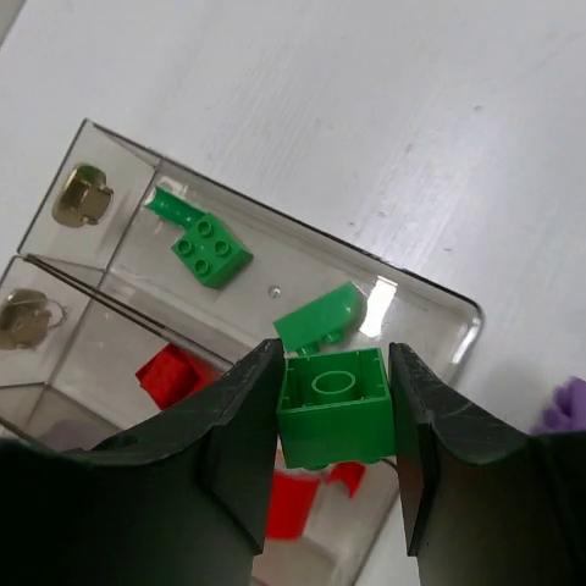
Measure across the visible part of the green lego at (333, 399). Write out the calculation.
Actual span: about 3.2 cm
Edges: (328, 354), (340, 460)
Apparent span = sqrt((340 - 328)^2 + (460 - 354)^2) = 107 px
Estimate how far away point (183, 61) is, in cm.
31.3
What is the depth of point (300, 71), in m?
0.300
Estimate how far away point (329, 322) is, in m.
0.249
